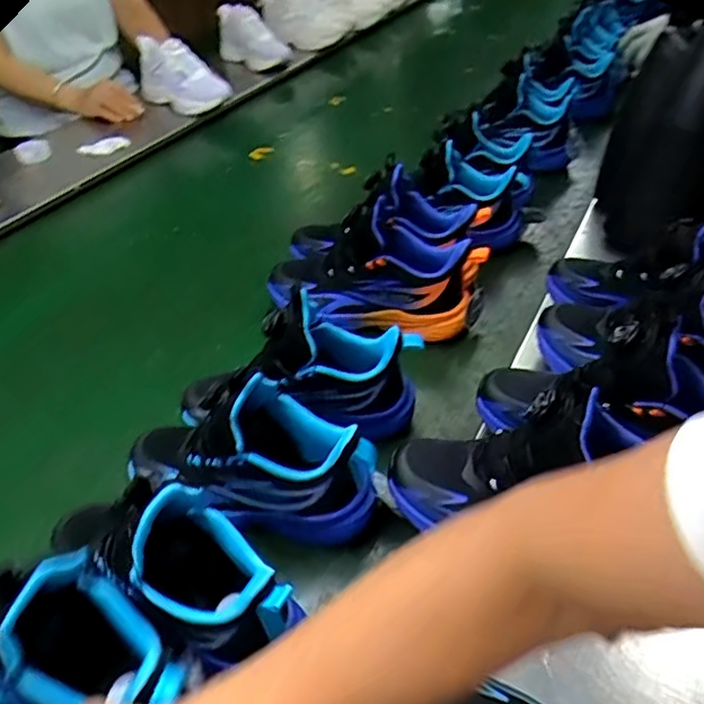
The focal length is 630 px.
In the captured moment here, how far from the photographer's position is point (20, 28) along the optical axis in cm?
144.7

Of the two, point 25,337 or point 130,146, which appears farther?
point 130,146

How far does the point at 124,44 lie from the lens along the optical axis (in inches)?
61.84

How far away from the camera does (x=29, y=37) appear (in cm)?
145.8

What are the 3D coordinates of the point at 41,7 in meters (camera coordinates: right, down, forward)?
(-0.706, -0.783, 1.441)

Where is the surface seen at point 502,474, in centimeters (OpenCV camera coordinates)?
(11.3, 9.2, 47.7)

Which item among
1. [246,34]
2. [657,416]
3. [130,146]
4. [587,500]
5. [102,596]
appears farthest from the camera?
[246,34]

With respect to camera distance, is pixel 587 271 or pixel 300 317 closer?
pixel 300 317

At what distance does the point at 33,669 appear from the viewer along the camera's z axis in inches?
15.07

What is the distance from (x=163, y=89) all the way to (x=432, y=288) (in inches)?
35.29

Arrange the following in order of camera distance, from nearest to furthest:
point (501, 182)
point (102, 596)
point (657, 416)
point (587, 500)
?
point (587, 500)
point (102, 596)
point (657, 416)
point (501, 182)

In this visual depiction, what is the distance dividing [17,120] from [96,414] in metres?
1.00

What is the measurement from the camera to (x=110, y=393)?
2.588 feet

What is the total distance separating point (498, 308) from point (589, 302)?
0.410 feet

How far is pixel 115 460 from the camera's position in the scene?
2.182 ft

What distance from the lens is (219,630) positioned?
0.41m

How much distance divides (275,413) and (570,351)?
30.8 cm

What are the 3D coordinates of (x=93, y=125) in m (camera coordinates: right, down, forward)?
(-0.539, -0.471, 1.321)

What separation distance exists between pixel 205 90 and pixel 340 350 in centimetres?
84.5

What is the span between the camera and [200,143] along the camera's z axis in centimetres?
142.2

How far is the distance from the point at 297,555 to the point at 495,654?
300mm

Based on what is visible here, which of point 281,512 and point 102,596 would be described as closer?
point 102,596

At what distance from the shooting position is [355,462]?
502 mm
